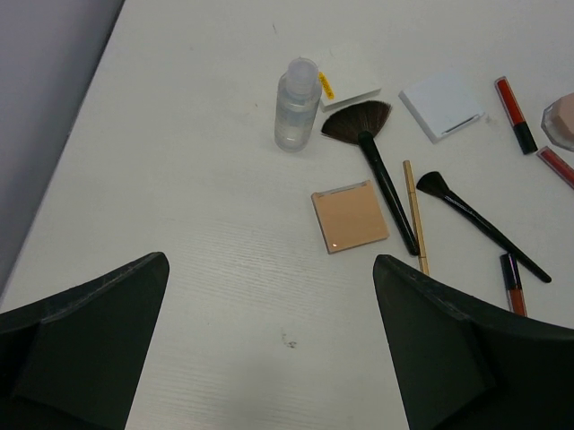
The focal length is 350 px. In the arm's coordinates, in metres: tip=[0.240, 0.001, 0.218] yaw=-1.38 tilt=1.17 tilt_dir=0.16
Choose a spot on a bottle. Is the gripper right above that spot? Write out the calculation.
Bottle: at (300, 89)
Going straight down, the gripper lands at: (262, 296)
Error right in the image ≈ 0.026 m
Error up in the image ≈ 0.166 m
Image right, in the arm's axes = (cos(yaw), sin(yaw)) = (cos(-1.38), sin(-1.38)) = (0.190, -0.982)
Image up, in the arm's axes = (-sin(yaw), cos(yaw)) = (0.982, 0.190)
Move = error right × image right + error up × image up = 0.026 × (0.190, -0.982) + 0.166 × (0.982, 0.190) = (0.168, 0.006) m
New position = tip + move = (0.240, 0.001) + (0.168, 0.006) = (0.408, 0.007) m
Length of the move = √(0.168² + 0.006²) = 0.168 m
Lined up (within 0.02 m)? 0.168 ≥ 0.02, so no
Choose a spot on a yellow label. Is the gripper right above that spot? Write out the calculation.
Yellow label: at (329, 93)
Going straight down, the gripper lands at: (262, 296)
Error right in the image ≈ 0.072 m
Error up in the image ≈ 0.232 m
Image right, in the arm's axes = (cos(yaw), sin(yaw)) = (cos(-1.38), sin(-1.38)) = (0.190, -0.982)
Image up, in the arm's axes = (-sin(yaw), cos(yaw)) = (0.982, 0.190)
Move = error right × image right + error up × image up = 0.072 × (0.190, -0.982) + 0.232 × (0.982, 0.190) = (0.242, -0.027) m
New position = tip + move = (0.240, 0.001) + (0.242, -0.027) = (0.482, -0.026) m
Length of the move = √(0.242² + (-0.027)²) = 0.244 m
Lined up (within 0.02 m)? 0.244 ≥ 0.02, so no
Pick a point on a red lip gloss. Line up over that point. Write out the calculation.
Red lip gloss: at (518, 124)
Going straight down, the gripper lands at: (262, 296)
Error right in the image ≈ 0.301 m
Error up in the image ≈ 0.204 m
Image right, in the arm's axes = (cos(yaw), sin(yaw)) = (cos(-1.38), sin(-1.38)) = (0.190, -0.982)
Image up, in the arm's axes = (-sin(yaw), cos(yaw)) = (0.982, 0.190)
Move = error right × image right + error up × image up = 0.301 × (0.190, -0.982) + 0.204 × (0.982, 0.190) = (0.258, -0.257) m
New position = tip + move = (0.240, 0.001) + (0.258, -0.257) = (0.498, -0.256) m
Length of the move = √(0.258² + (-0.257)²) = 0.364 m
Lined up before moving (within 0.02 m)? 0.364 ≥ 0.02, so no
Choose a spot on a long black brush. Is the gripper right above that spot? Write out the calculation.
Long black brush: at (357, 123)
Going straight down, the gripper lands at: (262, 296)
Error right in the image ≈ 0.103 m
Error up in the image ≈ 0.195 m
Image right, in the arm's axes = (cos(yaw), sin(yaw)) = (cos(-1.38), sin(-1.38)) = (0.190, -0.982)
Image up, in the arm's axes = (-sin(yaw), cos(yaw)) = (0.982, 0.190)
Move = error right × image right + error up × image up = 0.103 × (0.190, -0.982) + 0.195 × (0.982, 0.190) = (0.211, -0.064) m
New position = tip + move = (0.240, 0.001) + (0.211, -0.064) = (0.451, -0.063) m
Length of the move = √(0.211² + (-0.064)²) = 0.220 m
Lined up (within 0.02 m)? 0.220 ≥ 0.02, so no
